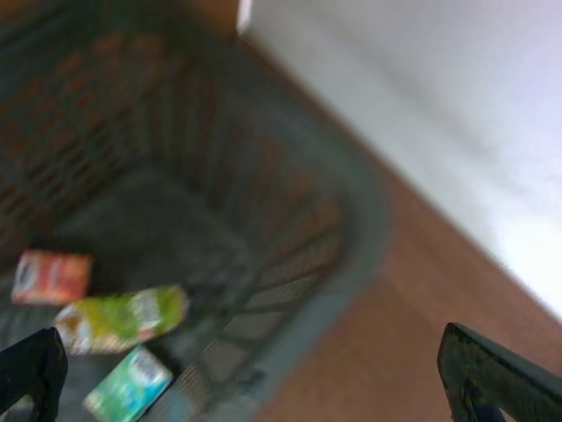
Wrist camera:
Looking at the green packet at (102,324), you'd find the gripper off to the right in this shot.
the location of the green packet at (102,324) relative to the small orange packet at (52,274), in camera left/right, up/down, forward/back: 6.4 centimeters right, 4.9 centimeters down and 2.0 centimeters back
